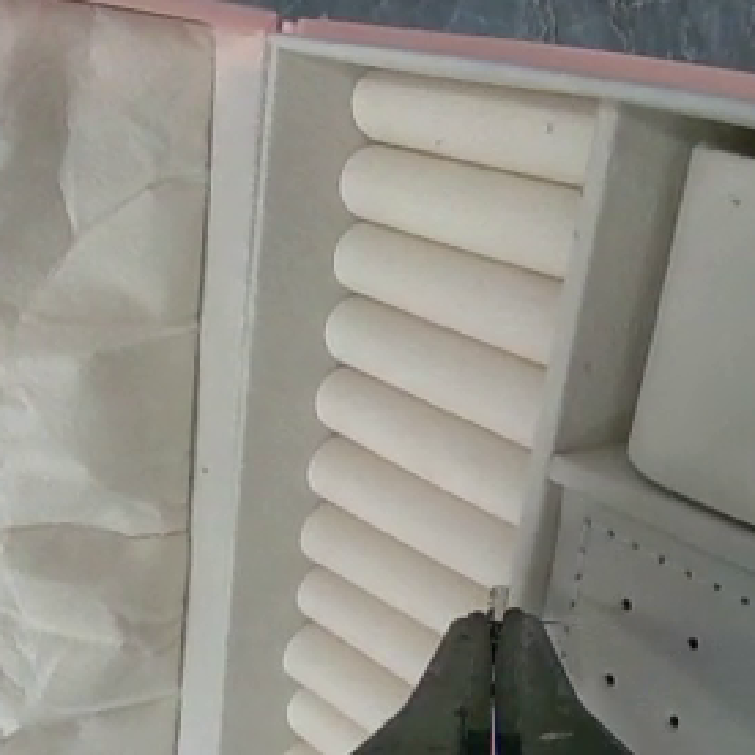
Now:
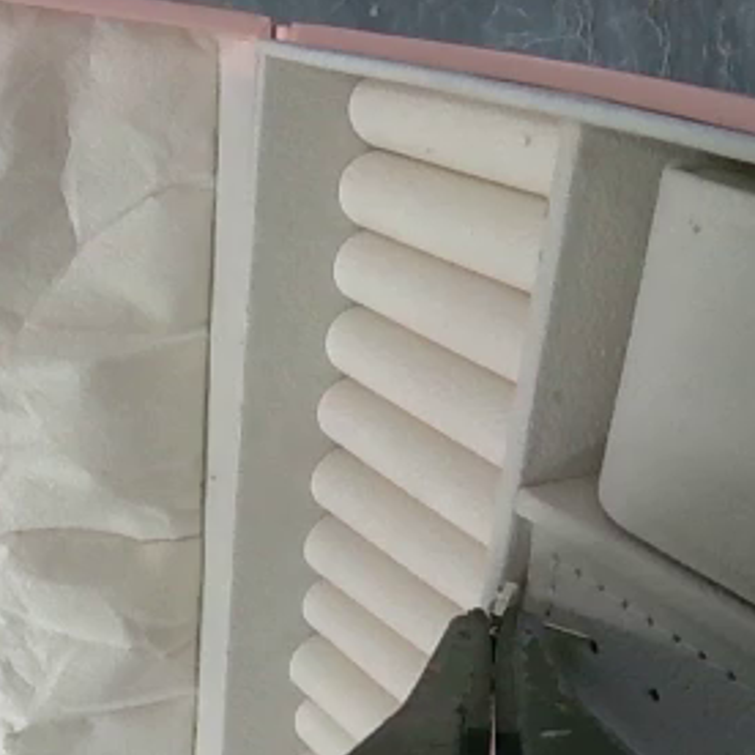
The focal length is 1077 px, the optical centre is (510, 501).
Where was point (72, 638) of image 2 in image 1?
[64, 637]
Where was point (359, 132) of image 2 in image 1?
[361, 126]
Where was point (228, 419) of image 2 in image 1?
[225, 410]
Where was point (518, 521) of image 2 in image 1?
[551, 487]
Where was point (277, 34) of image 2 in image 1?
[283, 28]
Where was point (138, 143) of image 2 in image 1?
[135, 136]
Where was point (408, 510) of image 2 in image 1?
[415, 491]
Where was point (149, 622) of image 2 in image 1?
[139, 619]
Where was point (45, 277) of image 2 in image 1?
[42, 269]
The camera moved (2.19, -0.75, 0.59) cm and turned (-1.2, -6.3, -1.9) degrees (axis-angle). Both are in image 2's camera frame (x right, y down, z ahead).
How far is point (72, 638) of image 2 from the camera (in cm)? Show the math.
Same point in image 1: (64, 637)
Lens distortion: small
With the camera's turn undone = (64, 637) rotated by (1.2, 6.3, 1.9) degrees = (194, 597)
Parallax in x = 194 − 72 = 122 px
Pixels from centre = 194 − 510 = -316 px
Depth = (focal length × move right − pixels from centre × move ahead) ÷ parallax = (1077 × 2.19 − (-316) × 0.59) ÷ 122 = (2358.63 − (-186.44)) ÷ 122 = 2545.07 ÷ 122 = 20.9 cm
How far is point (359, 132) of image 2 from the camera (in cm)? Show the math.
Same point in image 1: (361, 126)
Lens distortion: small
With the camera's turn undone = (361, 126) rotated by (1.2, 6.3, 1.9) degrees = (493, 101)
Parallax in x = 493 − 359 = 134 px
Pixels from centre = 493 − 510 = -17 px
Depth = (focal length × move right − pixels from centre × move ahead) ÷ parallax = (1077 × 2.19 − (-17) × 0.59) ÷ 134 = (2358.63 − (-10.03)) ÷ 134 = 2368.66 ÷ 134 = 17.7 cm
